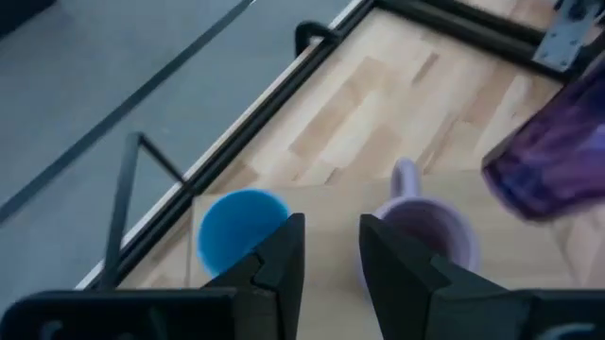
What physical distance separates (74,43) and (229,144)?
2.033m

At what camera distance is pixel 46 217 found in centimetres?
133.2

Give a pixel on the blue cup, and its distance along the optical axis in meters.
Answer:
(240, 227), 0.302 meters

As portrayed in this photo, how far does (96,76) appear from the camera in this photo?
1.696 metres

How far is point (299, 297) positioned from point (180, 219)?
1.159 feet

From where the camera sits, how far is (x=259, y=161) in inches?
17.20

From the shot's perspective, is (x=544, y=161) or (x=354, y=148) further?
(x=354, y=148)

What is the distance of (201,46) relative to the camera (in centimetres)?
175.5

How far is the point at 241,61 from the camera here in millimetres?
1682

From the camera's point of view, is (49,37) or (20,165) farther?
(49,37)

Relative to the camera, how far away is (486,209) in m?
0.347

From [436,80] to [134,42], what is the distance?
6.268 feet

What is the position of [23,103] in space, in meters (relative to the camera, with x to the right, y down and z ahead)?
(-1.521, -0.377, 1.634)

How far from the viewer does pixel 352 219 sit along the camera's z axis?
34.9 centimetres

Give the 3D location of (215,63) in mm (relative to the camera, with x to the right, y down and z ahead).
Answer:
(-499, -607, 1690)

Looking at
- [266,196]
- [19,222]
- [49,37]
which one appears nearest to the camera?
[266,196]

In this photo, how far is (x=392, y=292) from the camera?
7.5 centimetres

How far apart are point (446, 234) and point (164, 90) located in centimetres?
169.2
